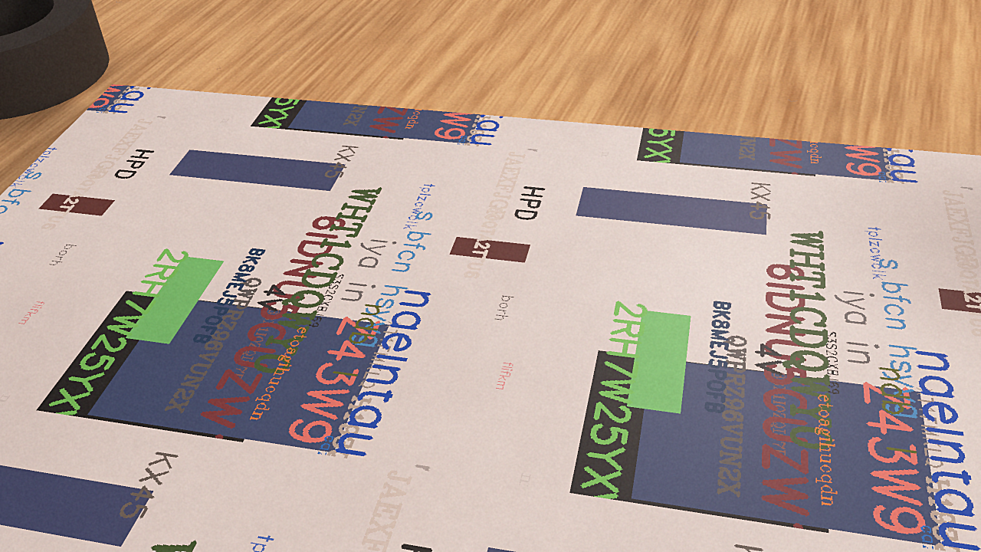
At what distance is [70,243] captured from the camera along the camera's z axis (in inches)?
8.33

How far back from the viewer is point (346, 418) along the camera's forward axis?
171 millimetres

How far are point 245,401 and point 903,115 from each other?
0.589ft

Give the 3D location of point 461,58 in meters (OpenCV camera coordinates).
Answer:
(-0.008, -0.063, 0.287)

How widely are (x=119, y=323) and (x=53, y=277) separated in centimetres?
2.3

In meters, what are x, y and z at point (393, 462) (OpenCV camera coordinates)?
(-0.016, 0.030, 0.163)

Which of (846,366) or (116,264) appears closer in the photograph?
(846,366)

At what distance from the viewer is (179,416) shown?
0.566 feet

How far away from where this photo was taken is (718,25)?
0.296m

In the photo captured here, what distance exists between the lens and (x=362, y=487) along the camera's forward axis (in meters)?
0.159

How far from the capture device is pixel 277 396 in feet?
0.574

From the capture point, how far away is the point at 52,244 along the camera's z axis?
21.1 cm

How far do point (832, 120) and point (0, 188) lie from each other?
209 mm

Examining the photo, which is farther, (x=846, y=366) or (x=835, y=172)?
(x=835, y=172)

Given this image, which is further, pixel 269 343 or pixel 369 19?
pixel 369 19

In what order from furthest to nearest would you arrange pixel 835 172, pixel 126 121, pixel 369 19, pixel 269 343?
pixel 369 19 > pixel 126 121 > pixel 835 172 > pixel 269 343

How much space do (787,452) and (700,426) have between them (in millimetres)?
14

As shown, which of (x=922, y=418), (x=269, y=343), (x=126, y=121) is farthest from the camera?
(x=126, y=121)

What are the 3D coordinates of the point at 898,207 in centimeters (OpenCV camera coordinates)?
(8.6, -1.4, 20.9)

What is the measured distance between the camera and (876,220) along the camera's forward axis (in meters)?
0.206

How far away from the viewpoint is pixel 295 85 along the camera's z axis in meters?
0.279

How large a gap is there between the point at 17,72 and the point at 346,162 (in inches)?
4.05

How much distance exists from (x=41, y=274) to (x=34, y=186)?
3.4cm
